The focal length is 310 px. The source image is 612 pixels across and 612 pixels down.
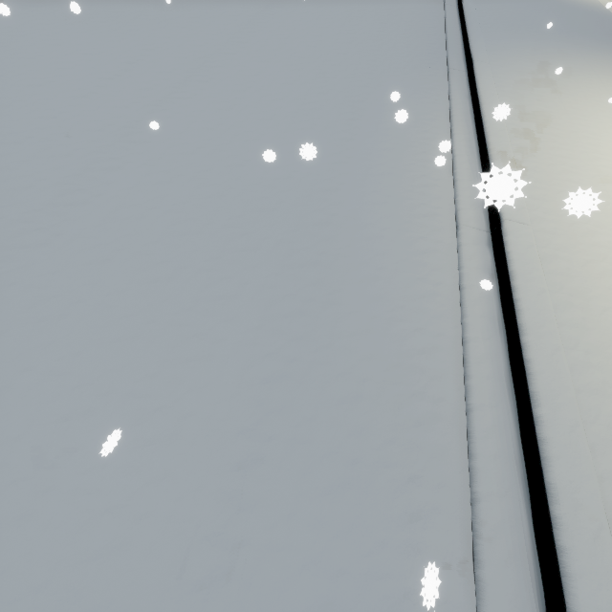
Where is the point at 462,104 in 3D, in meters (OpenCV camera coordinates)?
(2.83, -3.64, 5.54)

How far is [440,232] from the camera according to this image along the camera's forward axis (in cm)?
371

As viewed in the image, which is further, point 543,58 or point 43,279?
point 543,58

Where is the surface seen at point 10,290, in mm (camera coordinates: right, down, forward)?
(-2575, -137, 2662)

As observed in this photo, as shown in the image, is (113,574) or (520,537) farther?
(520,537)

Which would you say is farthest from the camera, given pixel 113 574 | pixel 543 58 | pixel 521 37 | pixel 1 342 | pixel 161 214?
pixel 521 37

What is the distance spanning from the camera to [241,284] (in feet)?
9.73

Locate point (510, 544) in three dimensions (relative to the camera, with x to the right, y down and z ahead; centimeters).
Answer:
(134, 157, 202)

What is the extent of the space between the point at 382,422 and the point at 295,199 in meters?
2.68

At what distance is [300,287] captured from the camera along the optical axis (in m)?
3.02

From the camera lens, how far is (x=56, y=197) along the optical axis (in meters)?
3.29

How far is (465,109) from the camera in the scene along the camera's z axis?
214 inches

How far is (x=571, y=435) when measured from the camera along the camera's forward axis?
224cm

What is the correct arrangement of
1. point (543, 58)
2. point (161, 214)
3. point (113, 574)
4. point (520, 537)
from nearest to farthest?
point (113, 574)
point (520, 537)
point (161, 214)
point (543, 58)

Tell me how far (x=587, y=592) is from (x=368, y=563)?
4.06ft

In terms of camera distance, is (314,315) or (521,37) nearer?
(314,315)

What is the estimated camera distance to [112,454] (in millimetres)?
2096

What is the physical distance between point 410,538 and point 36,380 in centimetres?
290

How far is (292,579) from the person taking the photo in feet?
6.09

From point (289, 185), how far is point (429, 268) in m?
1.99

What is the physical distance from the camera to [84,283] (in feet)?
9.07

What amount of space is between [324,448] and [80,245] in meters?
2.95

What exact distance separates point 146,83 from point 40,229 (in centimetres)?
324
